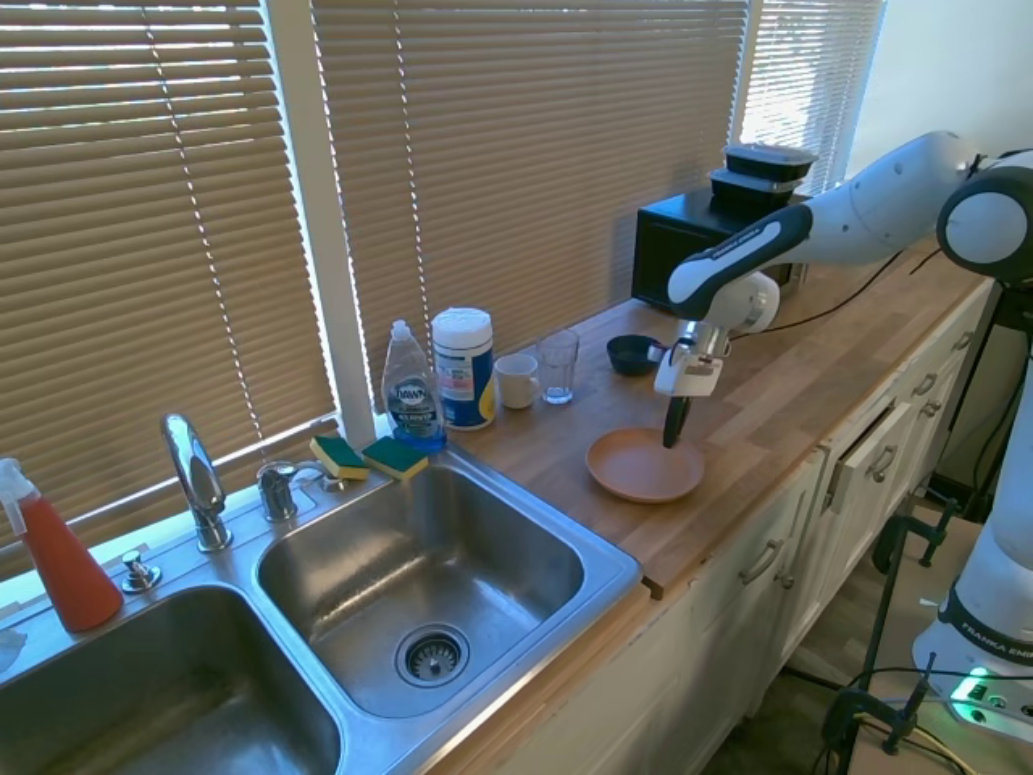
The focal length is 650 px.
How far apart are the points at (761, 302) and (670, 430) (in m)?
0.28
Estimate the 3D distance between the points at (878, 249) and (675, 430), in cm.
44.9
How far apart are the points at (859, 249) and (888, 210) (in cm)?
6.4
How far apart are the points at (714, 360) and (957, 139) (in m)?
0.51
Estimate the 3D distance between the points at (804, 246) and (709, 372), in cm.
37.0
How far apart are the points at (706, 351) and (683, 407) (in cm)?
10.9
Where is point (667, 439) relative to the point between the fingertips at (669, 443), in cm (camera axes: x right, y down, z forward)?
-0.5, -0.6, -0.7
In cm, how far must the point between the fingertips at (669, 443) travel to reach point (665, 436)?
1.5
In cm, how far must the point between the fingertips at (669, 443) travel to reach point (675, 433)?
2.8
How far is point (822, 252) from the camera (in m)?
0.82
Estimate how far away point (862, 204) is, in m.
0.77
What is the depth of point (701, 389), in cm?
114.7
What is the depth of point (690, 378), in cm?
109.1
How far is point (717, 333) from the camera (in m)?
1.08
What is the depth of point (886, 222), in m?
0.75
